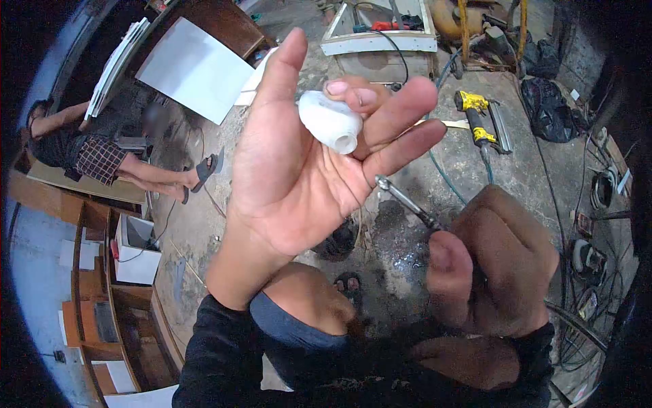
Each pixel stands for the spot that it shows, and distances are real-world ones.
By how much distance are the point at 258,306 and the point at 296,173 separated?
197mm

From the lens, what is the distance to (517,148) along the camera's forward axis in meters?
0.446

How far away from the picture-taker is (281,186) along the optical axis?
107mm

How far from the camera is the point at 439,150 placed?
1.897ft

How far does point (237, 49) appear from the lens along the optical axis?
981 millimetres

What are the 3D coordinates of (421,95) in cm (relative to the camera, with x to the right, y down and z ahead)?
(34.0, -41.6, 63.3)

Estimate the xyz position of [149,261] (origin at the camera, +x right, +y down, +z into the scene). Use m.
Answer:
(-1.370, 0.398, 1.111)

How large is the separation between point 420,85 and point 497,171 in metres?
0.417

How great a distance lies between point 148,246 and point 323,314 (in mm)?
1974

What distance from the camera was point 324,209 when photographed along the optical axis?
12.3cm

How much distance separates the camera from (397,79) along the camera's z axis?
624mm

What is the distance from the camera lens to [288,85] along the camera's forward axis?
0.100m

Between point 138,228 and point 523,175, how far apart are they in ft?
8.916

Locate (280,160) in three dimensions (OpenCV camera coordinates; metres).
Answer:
(-0.024, -0.024, 0.102)

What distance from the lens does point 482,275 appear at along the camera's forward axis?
10.6 centimetres

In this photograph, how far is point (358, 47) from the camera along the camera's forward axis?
0.525 m
